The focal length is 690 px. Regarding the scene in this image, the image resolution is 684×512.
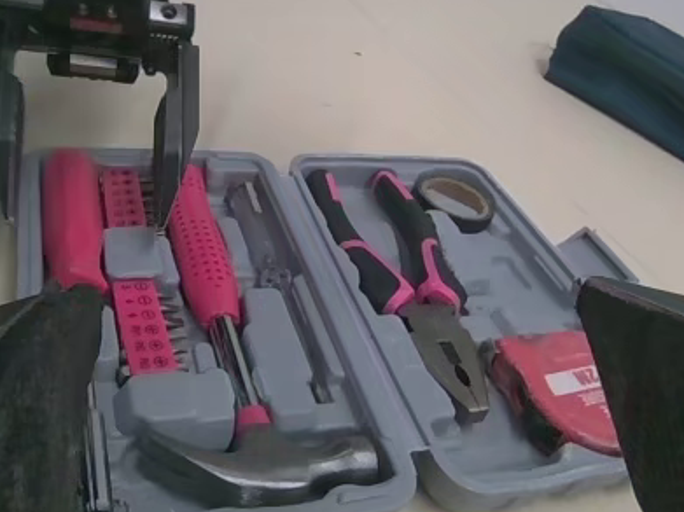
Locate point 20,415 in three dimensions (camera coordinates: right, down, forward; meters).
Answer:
(-0.032, 0.016, 0.067)

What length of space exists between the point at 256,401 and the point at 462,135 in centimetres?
29.3

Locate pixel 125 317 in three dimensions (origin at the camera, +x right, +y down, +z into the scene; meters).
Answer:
(-0.075, 0.021, 0.235)

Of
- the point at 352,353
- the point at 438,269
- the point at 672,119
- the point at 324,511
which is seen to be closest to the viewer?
the point at 324,511

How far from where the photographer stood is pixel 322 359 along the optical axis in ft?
0.796

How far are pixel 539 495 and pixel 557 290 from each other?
0.368 feet

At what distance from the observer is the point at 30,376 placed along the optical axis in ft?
0.232

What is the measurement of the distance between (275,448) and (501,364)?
0.351ft

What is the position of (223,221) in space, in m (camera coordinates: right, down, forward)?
(-0.053, -0.015, 0.300)

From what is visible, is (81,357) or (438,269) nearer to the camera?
(81,357)

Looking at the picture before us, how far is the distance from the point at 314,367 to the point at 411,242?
9.9cm

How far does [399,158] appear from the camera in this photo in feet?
1.238

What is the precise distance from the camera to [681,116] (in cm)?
55.9

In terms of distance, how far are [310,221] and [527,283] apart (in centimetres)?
10.4

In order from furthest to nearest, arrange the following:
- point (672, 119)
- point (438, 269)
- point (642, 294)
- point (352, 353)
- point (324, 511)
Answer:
point (672, 119)
point (438, 269)
point (352, 353)
point (324, 511)
point (642, 294)

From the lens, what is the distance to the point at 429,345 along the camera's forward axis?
262 mm

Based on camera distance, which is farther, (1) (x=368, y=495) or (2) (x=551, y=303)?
(2) (x=551, y=303)

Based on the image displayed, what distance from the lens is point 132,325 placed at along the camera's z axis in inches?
9.16

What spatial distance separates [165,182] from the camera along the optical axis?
0.852 feet

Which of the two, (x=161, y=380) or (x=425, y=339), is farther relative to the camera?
(x=425, y=339)

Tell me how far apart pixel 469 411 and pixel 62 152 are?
199 millimetres

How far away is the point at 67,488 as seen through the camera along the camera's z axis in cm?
8.0

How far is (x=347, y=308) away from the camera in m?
0.262
